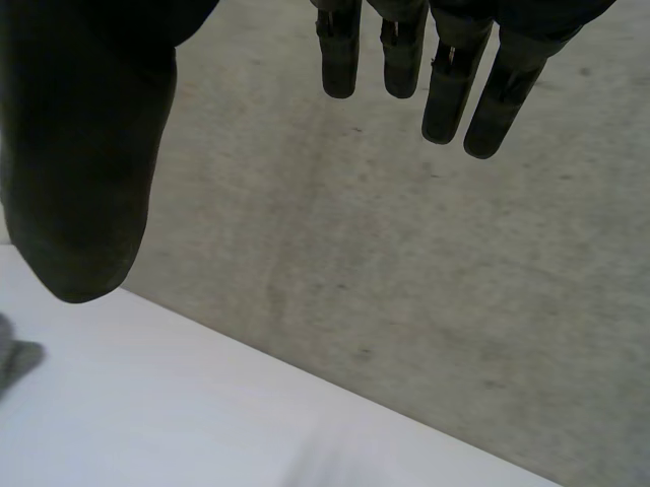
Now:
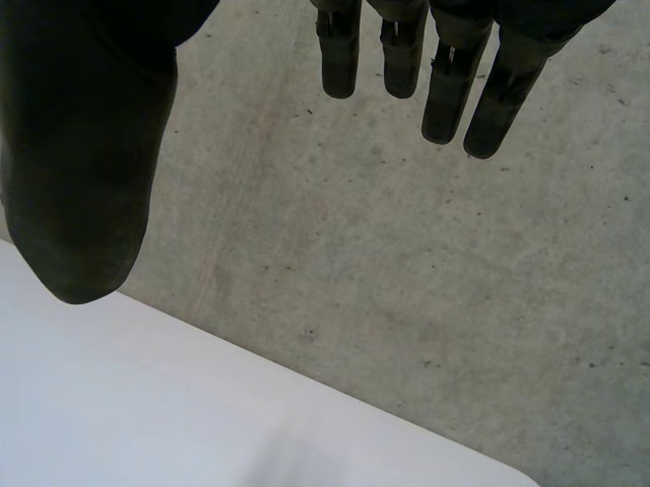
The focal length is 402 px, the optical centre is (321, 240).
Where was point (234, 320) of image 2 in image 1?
[287, 339]
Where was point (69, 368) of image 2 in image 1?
[135, 389]
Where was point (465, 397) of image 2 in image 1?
[533, 420]
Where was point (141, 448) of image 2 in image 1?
[207, 470]
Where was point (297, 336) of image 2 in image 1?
[351, 355]
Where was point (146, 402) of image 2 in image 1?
[209, 423]
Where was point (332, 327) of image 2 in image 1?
[388, 346]
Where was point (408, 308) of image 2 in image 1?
[467, 326]
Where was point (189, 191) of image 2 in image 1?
[241, 212]
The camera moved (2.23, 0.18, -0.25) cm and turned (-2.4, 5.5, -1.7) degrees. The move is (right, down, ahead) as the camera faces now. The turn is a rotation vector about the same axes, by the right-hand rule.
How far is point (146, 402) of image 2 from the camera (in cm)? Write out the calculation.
In image 1: (209, 423)
Lens distortion: small
Corrected for the turn = (209, 423) rotated by (2.4, -5.5, 1.7) degrees = (163, 405)
Shift in x = 163 - 146 = 17 px
Pixels from centre = 163 - 321 = -158 px
Depth = (focal length * move right - pixels from centre * move ahead) / shift = (402 * 2.23 - (-158) * (-0.25)) / 17 = (896.46 - 39.5) / 17 = 856.96 / 17 = 50.4 cm
